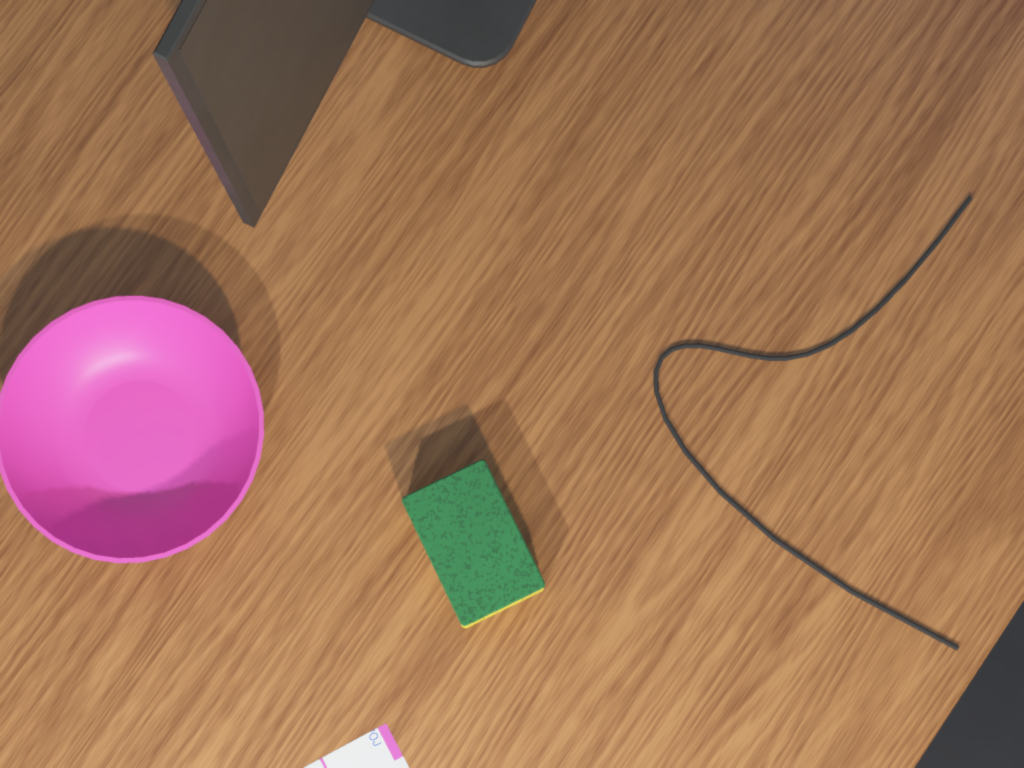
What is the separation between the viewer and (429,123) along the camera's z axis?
1.453m

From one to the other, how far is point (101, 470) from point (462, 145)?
0.326 metres

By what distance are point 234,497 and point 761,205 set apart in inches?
15.91

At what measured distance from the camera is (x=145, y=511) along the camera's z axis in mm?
1406

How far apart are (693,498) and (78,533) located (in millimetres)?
402

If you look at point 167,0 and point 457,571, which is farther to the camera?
point 167,0

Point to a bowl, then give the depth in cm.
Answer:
(129,429), 141.7 cm

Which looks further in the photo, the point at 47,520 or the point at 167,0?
the point at 167,0

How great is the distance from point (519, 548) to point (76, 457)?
30.1 centimetres

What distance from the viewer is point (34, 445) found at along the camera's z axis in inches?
55.09

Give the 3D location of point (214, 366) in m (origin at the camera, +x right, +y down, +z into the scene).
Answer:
(-0.196, -0.012, 1.407)

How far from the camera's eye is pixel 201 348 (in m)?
1.405

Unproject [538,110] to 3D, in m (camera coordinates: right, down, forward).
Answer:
(0.018, -0.186, 1.455)

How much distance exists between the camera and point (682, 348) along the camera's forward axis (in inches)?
56.24

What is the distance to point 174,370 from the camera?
1421 millimetres

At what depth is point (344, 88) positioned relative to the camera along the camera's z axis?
1457mm

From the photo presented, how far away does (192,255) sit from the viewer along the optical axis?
1439 mm
